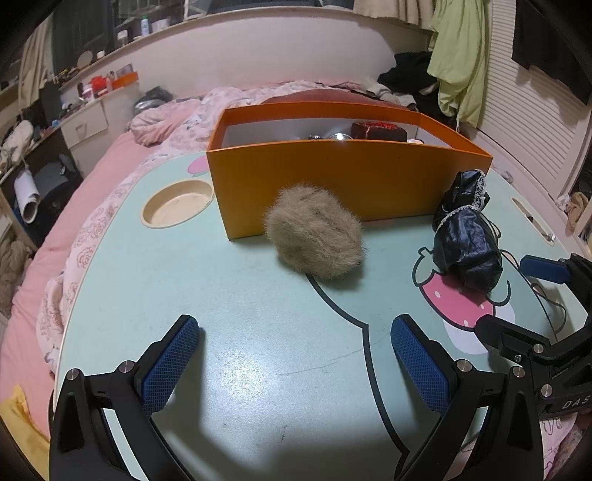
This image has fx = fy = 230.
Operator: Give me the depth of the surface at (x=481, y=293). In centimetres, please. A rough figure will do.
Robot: Around 12 cm.
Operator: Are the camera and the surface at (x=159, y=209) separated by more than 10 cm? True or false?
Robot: True.
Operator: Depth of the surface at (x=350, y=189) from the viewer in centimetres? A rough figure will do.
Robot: Around 14 cm.
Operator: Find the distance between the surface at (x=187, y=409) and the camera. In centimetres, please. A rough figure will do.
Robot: 8 cm or so.
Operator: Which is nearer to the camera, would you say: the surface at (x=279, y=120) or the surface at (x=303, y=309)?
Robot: The surface at (x=303, y=309), it seems.
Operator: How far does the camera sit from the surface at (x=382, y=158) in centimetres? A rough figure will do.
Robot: 12 cm or so.
